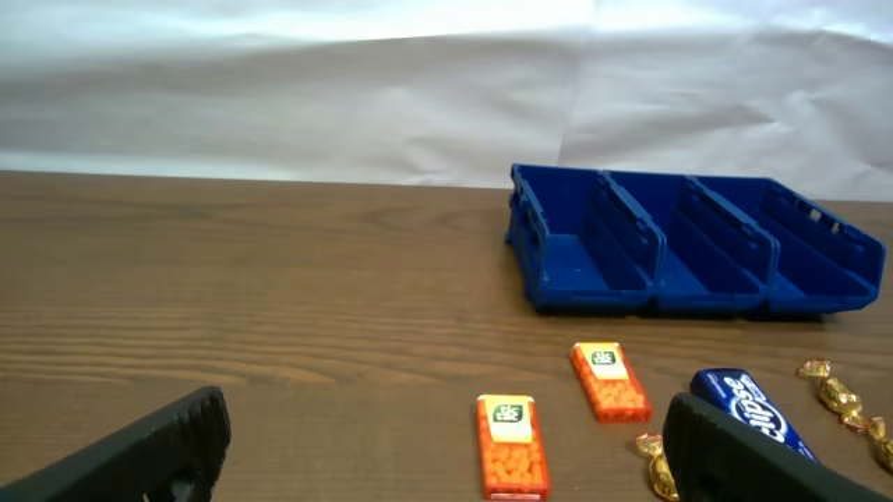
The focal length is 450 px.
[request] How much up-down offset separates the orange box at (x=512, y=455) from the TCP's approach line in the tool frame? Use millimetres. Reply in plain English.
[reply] Around 150 mm down, I think.
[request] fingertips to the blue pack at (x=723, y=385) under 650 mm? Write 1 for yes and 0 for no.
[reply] 1
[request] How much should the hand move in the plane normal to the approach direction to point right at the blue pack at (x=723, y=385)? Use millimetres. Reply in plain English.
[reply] The alignment correction needed for the blue pack at (x=723, y=385) in the gripper frame is 185 mm to the right and 145 mm down.
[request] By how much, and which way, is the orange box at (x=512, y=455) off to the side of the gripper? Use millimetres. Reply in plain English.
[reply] Maybe 37 mm to the right.
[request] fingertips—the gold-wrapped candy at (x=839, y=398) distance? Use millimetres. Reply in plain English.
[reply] The fingertips are 374 mm from the gold-wrapped candy at (x=839, y=398).
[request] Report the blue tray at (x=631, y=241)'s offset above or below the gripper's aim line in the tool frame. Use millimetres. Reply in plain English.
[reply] In the gripper frame, the vertical correction needed to align with the blue tray at (x=631, y=241) is 97 mm down.
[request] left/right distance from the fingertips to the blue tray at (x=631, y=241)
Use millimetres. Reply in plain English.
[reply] Something like 153 mm to the right.
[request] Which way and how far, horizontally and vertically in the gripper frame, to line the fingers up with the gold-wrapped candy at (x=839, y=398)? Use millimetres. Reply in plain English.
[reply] The alignment correction needed for the gold-wrapped candy at (x=839, y=398) in the gripper's own frame is 278 mm to the right and 164 mm down.
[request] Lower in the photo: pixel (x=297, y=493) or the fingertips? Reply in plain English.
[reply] In the photo, pixel (x=297, y=493) appears lower than the fingertips.
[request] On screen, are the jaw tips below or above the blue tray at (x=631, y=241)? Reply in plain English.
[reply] The jaw tips appear below the blue tray at (x=631, y=241) in the image.
